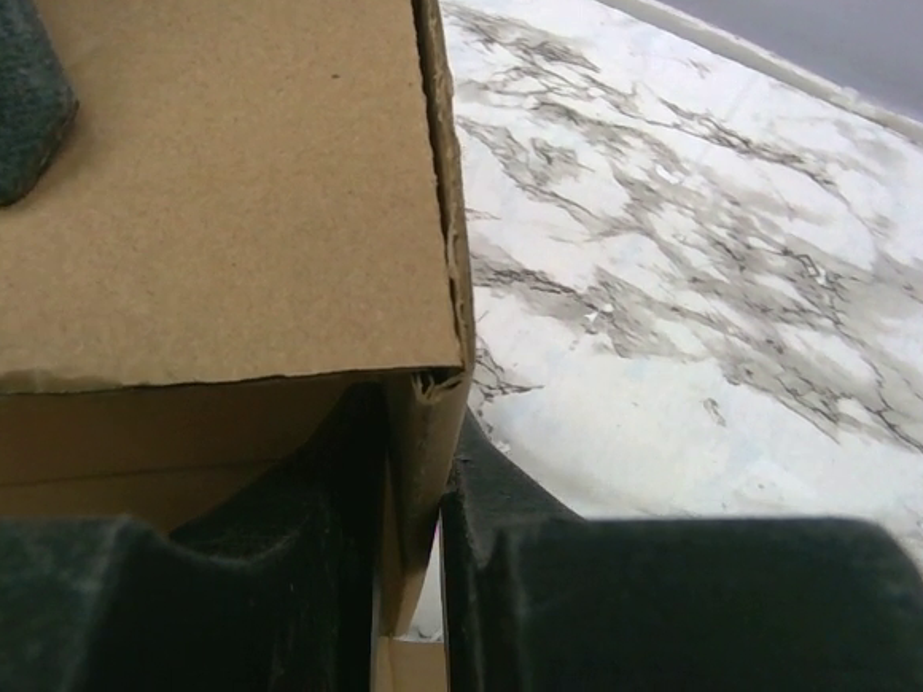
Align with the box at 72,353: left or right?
left
